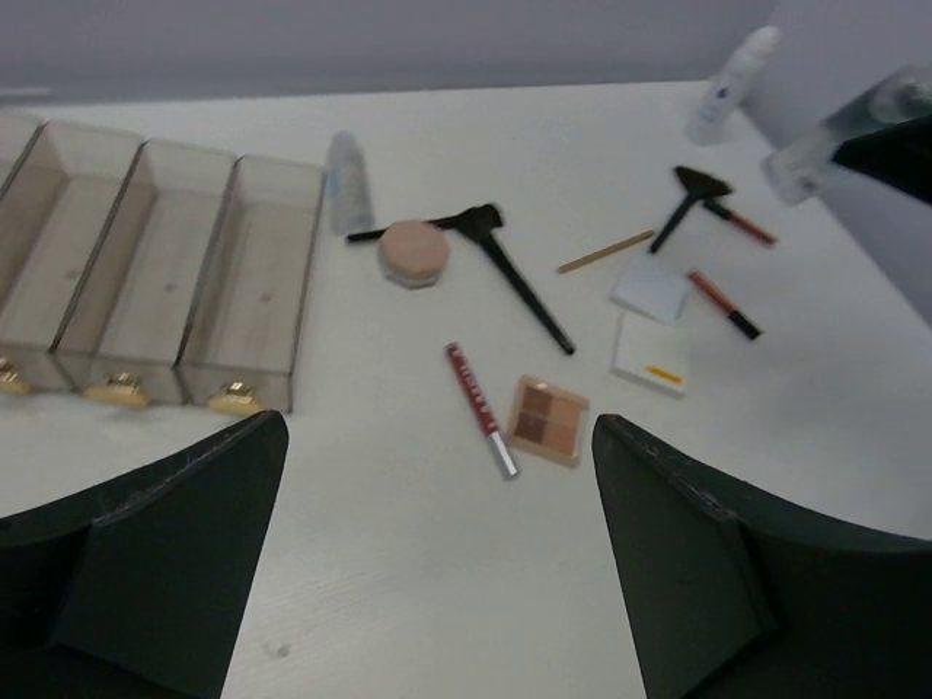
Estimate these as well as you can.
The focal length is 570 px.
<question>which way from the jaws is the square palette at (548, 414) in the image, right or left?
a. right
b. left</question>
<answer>a.</answer>
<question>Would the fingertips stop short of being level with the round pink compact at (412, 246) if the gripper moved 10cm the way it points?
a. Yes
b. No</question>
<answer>a.</answer>
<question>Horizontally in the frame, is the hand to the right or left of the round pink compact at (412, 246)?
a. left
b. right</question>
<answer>b.</answer>
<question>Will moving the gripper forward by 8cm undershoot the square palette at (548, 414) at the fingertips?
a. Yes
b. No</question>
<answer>a.</answer>
